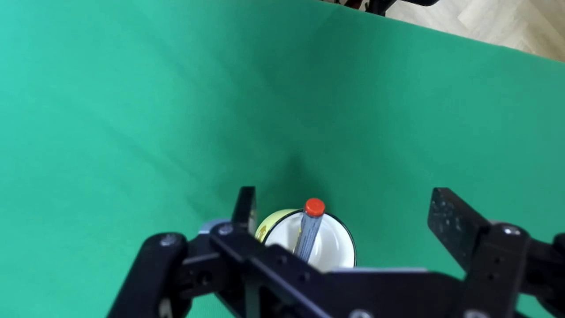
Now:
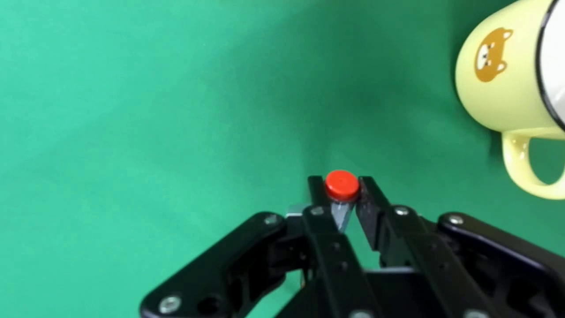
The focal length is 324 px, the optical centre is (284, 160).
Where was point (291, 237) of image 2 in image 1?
on the gripper
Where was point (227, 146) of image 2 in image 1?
[104, 287]
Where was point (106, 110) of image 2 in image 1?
[15, 256]
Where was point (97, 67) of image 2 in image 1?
[17, 225]
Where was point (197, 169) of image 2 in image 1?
[78, 303]
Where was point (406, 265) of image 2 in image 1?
on the gripper
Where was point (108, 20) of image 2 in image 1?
[35, 195]
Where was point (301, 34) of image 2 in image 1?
[169, 216]
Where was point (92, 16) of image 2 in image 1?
[23, 191]
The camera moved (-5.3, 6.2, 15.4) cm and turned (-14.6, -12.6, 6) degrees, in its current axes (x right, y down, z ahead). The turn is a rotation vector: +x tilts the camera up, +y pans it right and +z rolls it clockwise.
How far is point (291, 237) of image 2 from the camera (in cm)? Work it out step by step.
Same point in image 1: it moves with the camera, so can't triangulate
Depth by eye: about 11.9 cm
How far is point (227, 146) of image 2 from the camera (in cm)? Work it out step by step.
Same point in image 1: (104, 287)
Lens distortion: small
Corrected for the turn = (104, 287) rotated by (14.6, 12.6, -6) degrees = (204, 204)
Parallax in y = 204 - 146 = 58 px
Pixels from centre = 204 - 160 = 44 px
Depth = (focal length * move down - pixels from centre * move ahead) / parallax = (324 * 6.2 - 44 * 15.4) / 58 = (2008.8 - 677.6) / 58 = 1331.2 / 58 = 23.0 cm
